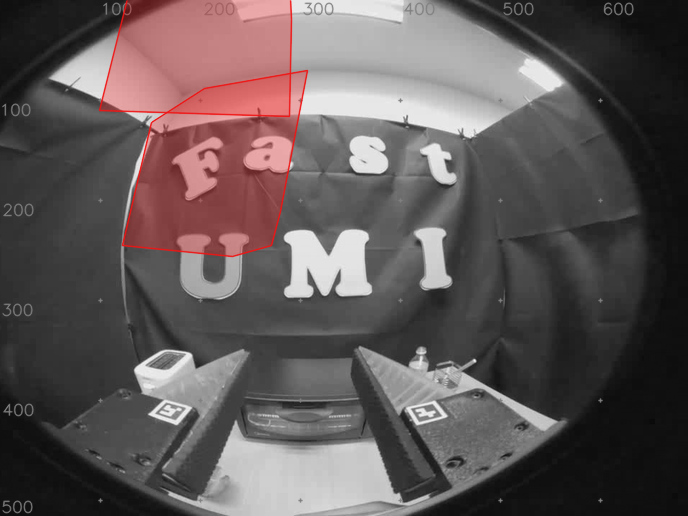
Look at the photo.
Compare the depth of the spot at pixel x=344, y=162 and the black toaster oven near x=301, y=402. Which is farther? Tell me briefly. The spot at pixel x=344, y=162, it's more distant.
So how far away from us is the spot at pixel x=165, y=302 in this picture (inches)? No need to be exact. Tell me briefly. The depth is 29 inches.
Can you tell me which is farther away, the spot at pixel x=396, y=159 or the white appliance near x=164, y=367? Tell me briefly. Looks like the spot at pixel x=396, y=159.
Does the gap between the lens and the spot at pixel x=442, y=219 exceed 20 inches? yes
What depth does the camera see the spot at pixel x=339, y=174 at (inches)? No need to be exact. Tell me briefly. 41 inches.
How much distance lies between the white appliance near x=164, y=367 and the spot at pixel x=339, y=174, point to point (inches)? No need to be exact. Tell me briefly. About 43 inches apart.
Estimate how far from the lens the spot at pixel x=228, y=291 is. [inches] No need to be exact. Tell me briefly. 32 inches from the camera.
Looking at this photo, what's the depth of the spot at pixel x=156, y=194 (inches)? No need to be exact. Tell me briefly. About 33 inches.
